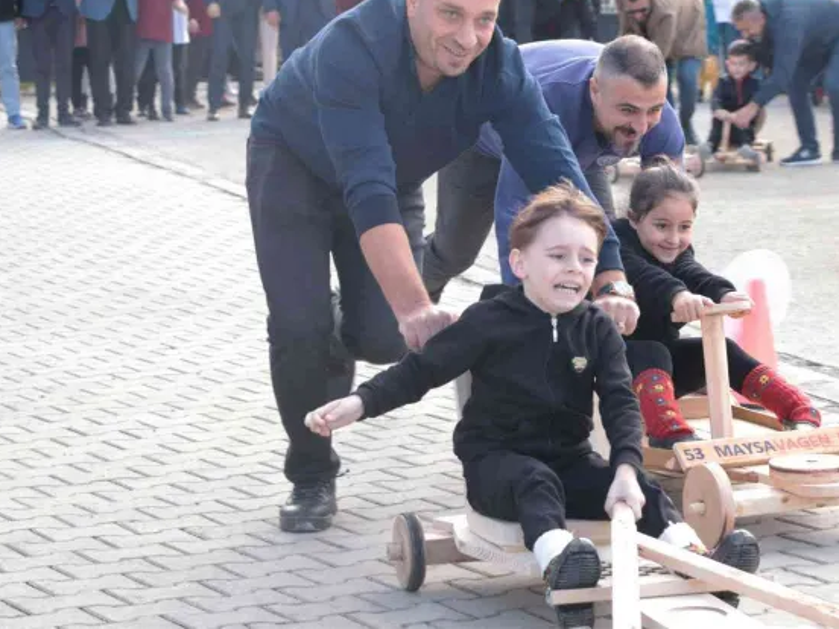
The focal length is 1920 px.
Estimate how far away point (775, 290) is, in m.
6.789
